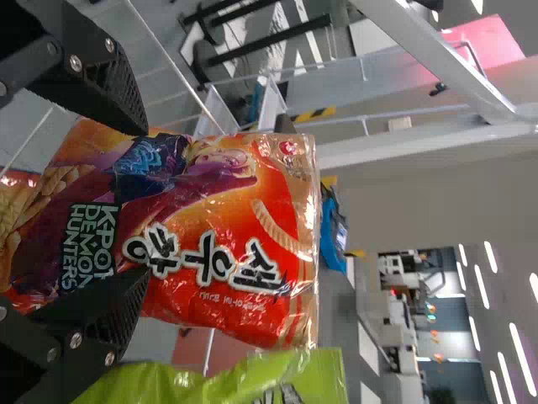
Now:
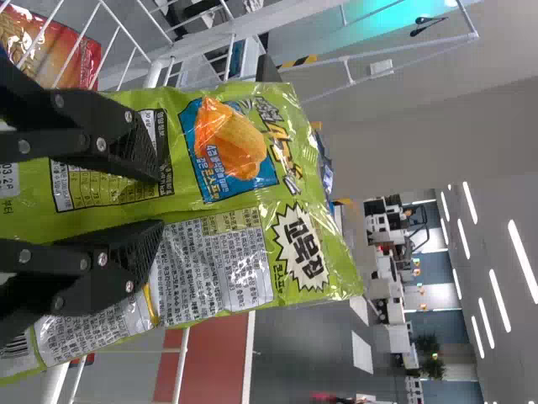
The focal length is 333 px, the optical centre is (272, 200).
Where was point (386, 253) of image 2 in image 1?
[399, 297]
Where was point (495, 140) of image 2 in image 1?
[517, 203]
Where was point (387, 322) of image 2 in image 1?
[398, 372]
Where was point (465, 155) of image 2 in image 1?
[485, 216]
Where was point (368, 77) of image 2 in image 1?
[386, 133]
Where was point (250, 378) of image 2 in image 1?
out of view
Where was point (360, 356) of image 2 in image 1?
out of view
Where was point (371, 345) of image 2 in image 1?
[381, 397]
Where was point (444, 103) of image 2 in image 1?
[463, 165]
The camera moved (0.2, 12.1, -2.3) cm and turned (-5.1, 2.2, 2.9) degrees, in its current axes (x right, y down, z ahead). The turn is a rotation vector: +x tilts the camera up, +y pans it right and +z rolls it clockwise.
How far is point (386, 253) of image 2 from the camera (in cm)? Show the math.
Match in image 1: (399, 297)
Lens distortion: small
Corrected for the turn = (399, 297) rotated by (5.1, -2.2, -2.9) degrees = (386, 259)
Parallax in y = 259 - 253 = 6 px, too small to triangulate
Estimated depth: about 737.2 cm
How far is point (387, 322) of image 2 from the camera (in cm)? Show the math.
Match in image 1: (398, 372)
Lens distortion: small
Corrected for the turn = (398, 372) rotated by (5.1, -2.2, -2.9) degrees = (386, 328)
Parallax in y = 328 - 322 = 6 px, too small to triangulate
Estimated depth: about 712.3 cm
